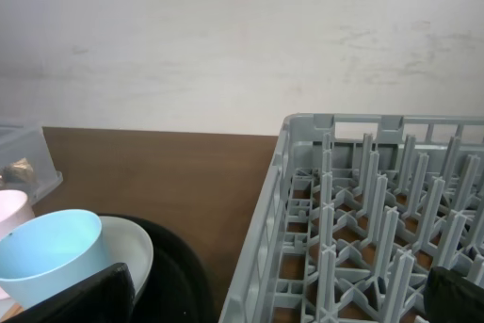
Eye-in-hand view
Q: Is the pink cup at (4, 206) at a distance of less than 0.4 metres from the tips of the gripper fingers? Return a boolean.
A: True
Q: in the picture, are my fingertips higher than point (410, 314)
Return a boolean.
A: True.
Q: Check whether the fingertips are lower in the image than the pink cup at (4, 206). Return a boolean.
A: True.
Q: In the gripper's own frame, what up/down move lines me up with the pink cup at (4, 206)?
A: The TCP, moving up or down in the gripper frame to center on the pink cup at (4, 206), needs to go 0.080 metres down.
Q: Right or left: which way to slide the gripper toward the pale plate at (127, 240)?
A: Left, judging by the image.
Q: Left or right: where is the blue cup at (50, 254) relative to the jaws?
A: Pretty sure it's left.
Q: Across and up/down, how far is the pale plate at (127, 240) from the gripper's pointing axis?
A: Move the gripper 0.175 metres left and 0.152 metres down.
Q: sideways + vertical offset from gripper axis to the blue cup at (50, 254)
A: The alignment correction needed for the blue cup at (50, 254) in gripper coordinates is 0.201 metres left and 0.109 metres down.
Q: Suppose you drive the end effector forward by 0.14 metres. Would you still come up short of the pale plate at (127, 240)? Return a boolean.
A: True
